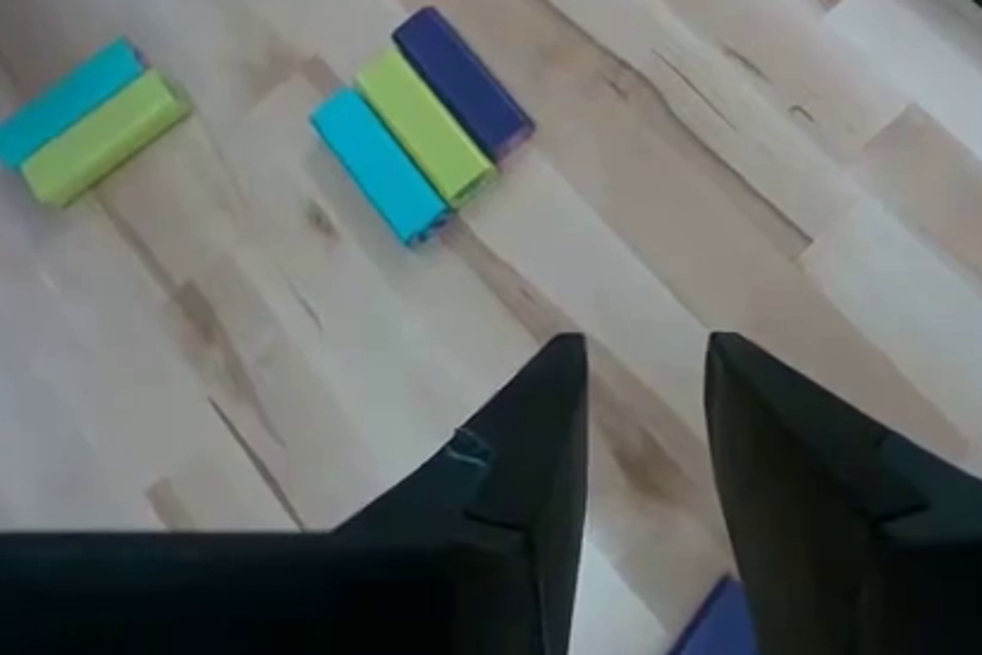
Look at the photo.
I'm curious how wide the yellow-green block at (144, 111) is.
2.7 centimeters
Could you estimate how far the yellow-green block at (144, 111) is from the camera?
35.3 centimeters
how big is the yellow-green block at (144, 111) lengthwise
7.6 centimeters
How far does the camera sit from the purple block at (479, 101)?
33.5 centimeters
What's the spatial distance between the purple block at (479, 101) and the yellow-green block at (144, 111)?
15.7 centimeters
